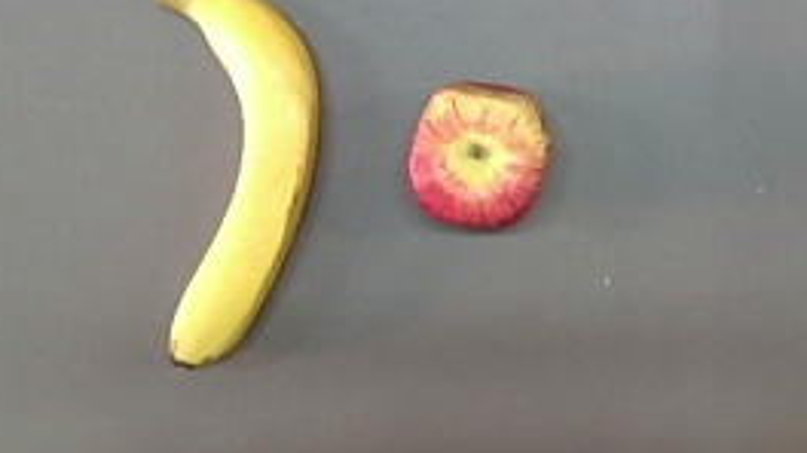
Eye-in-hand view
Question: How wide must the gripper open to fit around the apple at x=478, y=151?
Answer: 6.2 cm

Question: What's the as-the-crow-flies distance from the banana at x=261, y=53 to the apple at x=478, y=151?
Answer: 11.7 cm

